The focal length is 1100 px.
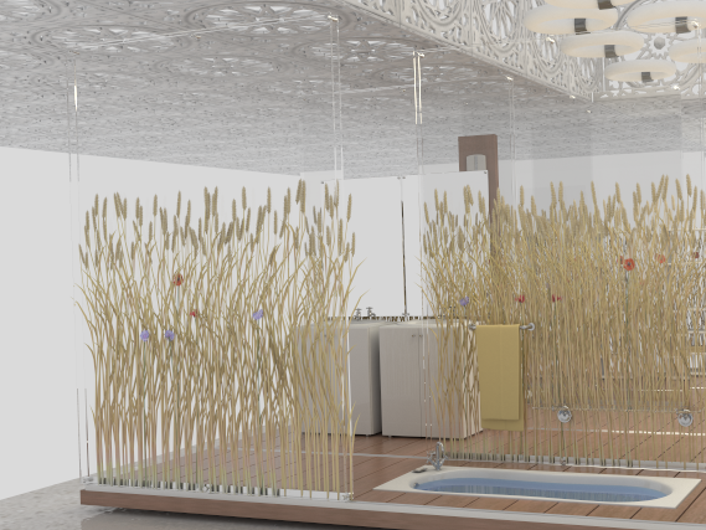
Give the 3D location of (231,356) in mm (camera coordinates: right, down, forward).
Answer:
(-669, 509, 6205)

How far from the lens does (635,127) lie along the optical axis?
6.33m

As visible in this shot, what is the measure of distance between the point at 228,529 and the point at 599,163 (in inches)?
117

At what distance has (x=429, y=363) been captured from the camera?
23.0 ft

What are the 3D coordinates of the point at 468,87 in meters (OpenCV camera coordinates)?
(0.72, -1.11, 6.83)

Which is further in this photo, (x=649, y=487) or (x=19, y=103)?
(x=19, y=103)

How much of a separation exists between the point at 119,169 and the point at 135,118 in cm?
31

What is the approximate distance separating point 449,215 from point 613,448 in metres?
1.75

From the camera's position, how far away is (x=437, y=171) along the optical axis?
695 centimetres

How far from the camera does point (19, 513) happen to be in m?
6.83

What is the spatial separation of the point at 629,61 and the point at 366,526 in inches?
121

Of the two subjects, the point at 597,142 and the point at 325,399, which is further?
the point at 597,142

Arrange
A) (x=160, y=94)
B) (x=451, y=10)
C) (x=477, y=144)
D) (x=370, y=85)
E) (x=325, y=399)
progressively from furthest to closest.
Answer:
1. (x=370, y=85)
2. (x=451, y=10)
3. (x=477, y=144)
4. (x=160, y=94)
5. (x=325, y=399)

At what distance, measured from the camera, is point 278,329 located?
238 inches

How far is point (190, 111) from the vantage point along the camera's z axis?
6.30 m

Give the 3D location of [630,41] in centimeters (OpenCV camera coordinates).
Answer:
(163, -131, 633)

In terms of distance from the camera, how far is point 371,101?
8561 millimetres

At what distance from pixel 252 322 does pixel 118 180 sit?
47.8 inches

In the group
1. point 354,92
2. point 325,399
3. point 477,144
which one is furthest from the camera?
point 354,92

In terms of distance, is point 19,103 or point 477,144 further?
point 19,103

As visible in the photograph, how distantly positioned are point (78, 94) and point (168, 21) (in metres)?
0.73

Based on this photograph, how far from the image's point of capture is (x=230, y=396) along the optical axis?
622 cm

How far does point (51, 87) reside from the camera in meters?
9.41
